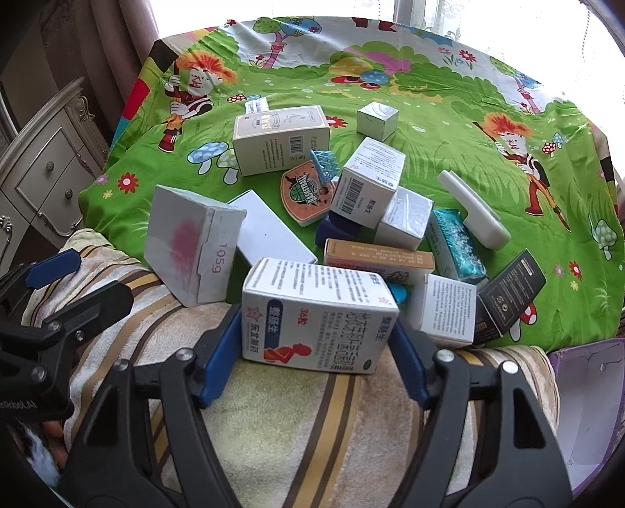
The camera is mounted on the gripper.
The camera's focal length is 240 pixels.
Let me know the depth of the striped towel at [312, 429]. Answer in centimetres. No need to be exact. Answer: 8 centimetres
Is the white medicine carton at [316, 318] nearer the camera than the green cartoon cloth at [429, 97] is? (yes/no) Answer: yes
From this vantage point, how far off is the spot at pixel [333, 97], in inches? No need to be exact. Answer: 14 inches
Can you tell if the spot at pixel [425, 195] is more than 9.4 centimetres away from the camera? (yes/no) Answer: yes
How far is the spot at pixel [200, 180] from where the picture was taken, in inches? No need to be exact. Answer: 10 inches
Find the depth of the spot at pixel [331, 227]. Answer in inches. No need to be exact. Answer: 7 inches
